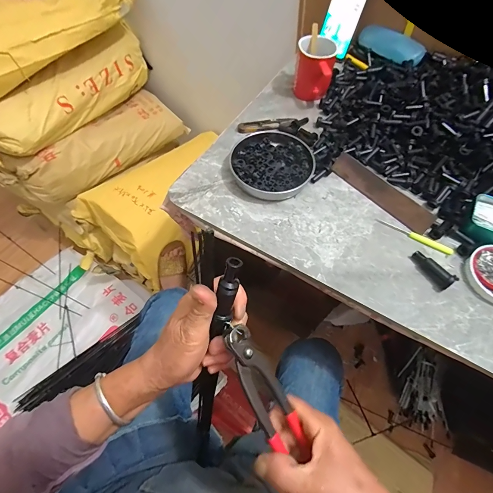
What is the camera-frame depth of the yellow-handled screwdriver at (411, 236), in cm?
44.7
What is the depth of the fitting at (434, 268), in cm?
41.2
